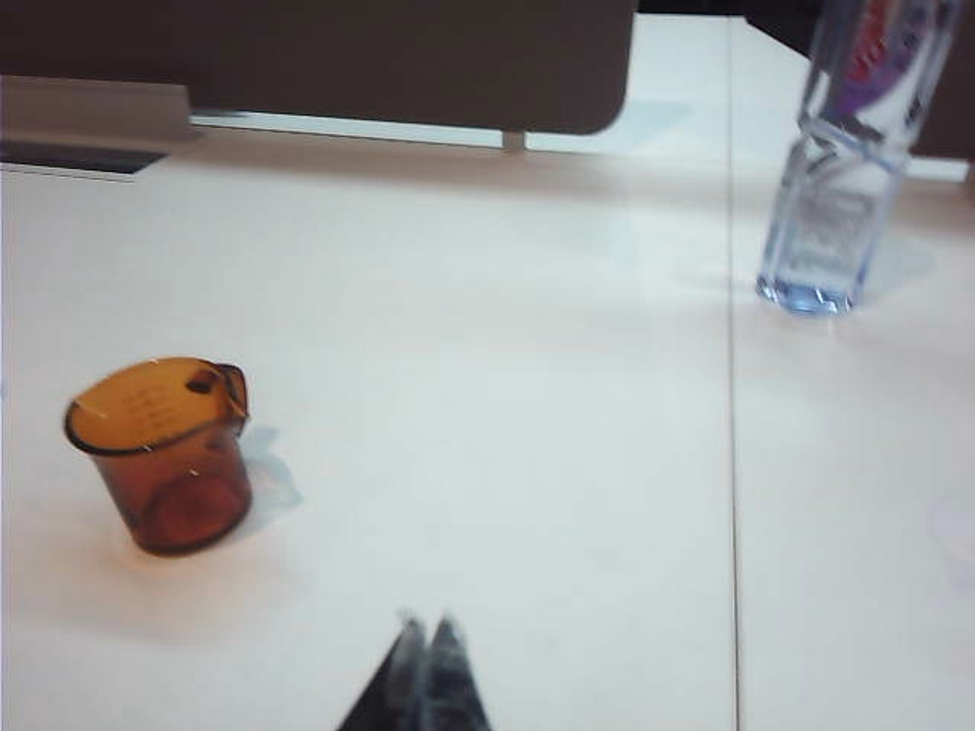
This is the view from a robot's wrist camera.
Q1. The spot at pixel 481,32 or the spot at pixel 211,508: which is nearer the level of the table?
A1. spot at pixel 211,508

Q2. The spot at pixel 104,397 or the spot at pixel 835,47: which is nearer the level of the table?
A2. spot at pixel 104,397

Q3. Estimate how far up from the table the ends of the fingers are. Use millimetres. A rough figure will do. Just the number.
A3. 141

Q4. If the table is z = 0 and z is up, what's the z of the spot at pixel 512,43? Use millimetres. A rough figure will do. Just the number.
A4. 97

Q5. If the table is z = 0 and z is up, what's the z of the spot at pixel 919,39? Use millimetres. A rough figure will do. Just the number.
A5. 155

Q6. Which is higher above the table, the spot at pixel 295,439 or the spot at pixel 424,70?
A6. spot at pixel 424,70

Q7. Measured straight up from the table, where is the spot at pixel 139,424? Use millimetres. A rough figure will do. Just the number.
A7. 43

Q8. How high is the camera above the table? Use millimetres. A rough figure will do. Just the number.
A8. 227

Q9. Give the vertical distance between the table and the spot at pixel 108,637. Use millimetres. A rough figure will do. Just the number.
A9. 0

